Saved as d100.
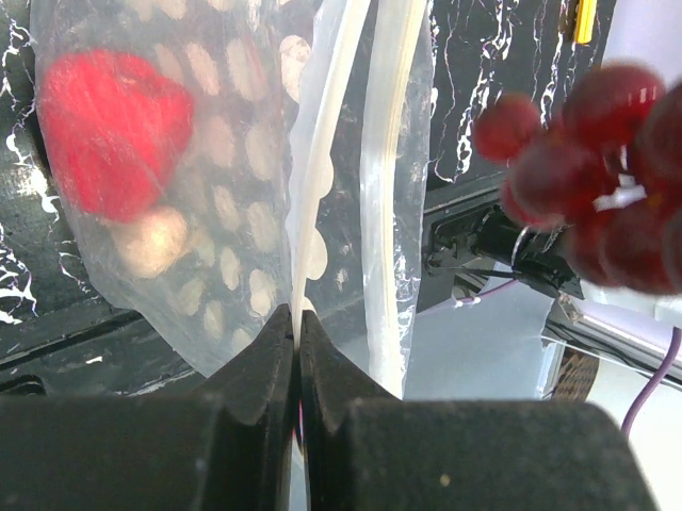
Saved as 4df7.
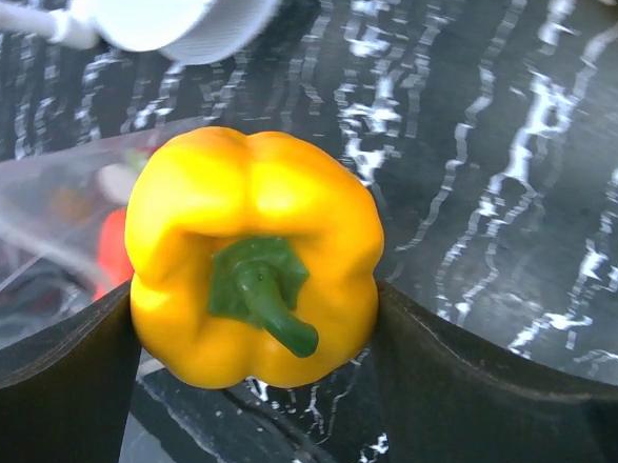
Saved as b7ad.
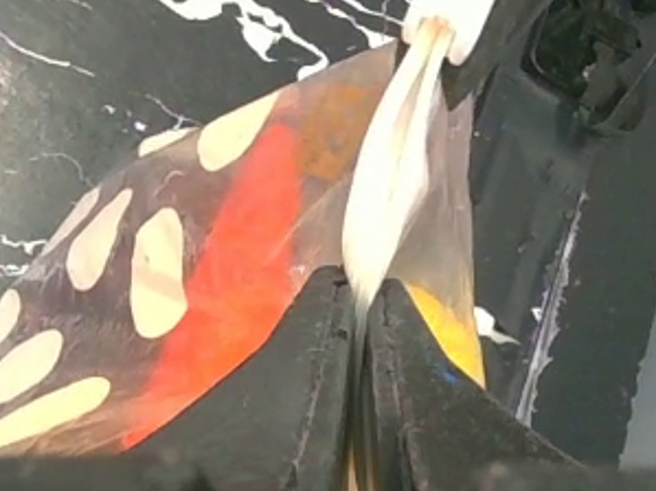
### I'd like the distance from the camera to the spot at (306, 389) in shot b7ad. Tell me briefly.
Somewhere near 10.0 cm.

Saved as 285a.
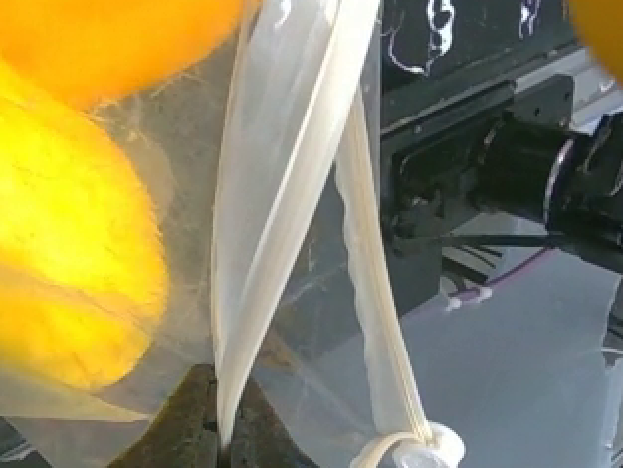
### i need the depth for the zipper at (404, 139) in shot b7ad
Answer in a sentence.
I'd estimate 13.4 cm.

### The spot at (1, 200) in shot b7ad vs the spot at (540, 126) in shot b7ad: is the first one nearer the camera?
yes

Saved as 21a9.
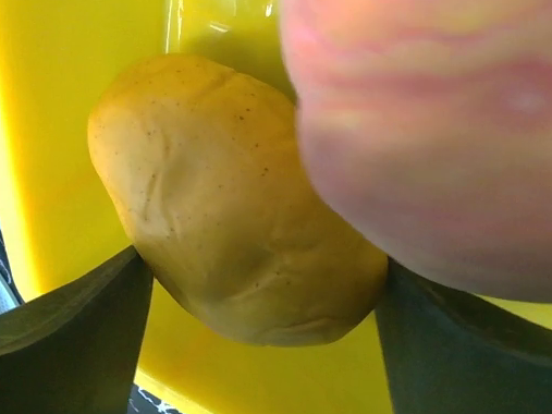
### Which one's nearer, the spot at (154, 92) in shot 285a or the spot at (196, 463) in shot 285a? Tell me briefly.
the spot at (196, 463) in shot 285a

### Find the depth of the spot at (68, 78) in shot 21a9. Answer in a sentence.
It's about 12.4 cm away.

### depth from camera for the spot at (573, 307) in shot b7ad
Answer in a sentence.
It's about 43.6 cm away.

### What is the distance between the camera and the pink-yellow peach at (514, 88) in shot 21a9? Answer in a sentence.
I'd estimate 7.5 cm.

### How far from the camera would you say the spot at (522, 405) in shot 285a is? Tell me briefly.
Roughly 77.5 cm from the viewpoint.

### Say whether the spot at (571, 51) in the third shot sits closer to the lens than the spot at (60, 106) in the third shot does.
no

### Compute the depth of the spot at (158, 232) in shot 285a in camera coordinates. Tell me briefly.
20.9 cm from the camera.

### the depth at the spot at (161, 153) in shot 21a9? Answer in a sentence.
I'd estimate 10.5 cm.

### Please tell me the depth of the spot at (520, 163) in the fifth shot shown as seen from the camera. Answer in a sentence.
It's about 7.8 cm away.

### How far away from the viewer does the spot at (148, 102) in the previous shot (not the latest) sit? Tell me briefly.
Roughly 22.2 cm from the viewpoint.

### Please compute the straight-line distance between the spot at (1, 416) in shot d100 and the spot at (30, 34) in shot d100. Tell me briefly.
Straight line: 29.2 cm.

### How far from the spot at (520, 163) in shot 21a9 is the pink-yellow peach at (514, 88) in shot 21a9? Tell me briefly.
About 1.2 cm.

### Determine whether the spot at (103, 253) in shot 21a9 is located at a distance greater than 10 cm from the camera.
yes

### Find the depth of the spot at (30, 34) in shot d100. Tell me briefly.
Looks like 24.2 cm.

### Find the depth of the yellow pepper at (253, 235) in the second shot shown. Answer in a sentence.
It's 11.0 cm away.

